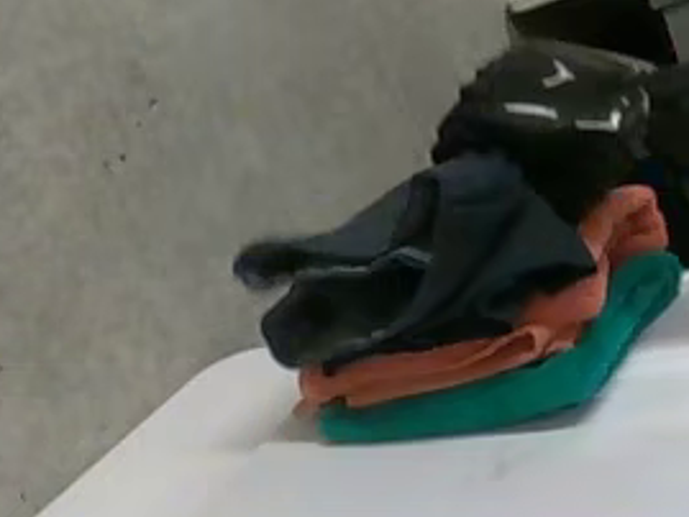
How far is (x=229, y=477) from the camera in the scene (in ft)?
2.266

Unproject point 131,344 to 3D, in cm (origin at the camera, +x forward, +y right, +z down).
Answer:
(88.0, -18.5, 7.4)

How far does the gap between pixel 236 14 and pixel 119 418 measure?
46.6 cm

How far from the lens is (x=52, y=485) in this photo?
0.788 meters

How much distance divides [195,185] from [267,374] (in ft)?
0.755

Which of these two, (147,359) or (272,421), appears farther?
(147,359)

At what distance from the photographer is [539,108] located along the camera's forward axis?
21.73 inches

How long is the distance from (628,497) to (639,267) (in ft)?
0.652

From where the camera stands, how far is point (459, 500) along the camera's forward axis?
54.6cm

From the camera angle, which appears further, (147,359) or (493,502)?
(147,359)

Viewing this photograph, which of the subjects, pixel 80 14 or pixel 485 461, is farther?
pixel 80 14

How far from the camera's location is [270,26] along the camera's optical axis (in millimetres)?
1125

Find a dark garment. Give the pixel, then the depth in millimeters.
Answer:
(421, 259), 557 millimeters

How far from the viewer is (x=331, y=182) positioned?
3.857ft

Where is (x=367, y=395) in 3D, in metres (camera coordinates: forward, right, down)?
(0.640, 0.014, 0.086)

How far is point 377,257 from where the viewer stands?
57.2cm

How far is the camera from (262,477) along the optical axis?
2.191 ft

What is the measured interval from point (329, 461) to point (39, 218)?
0.333 m
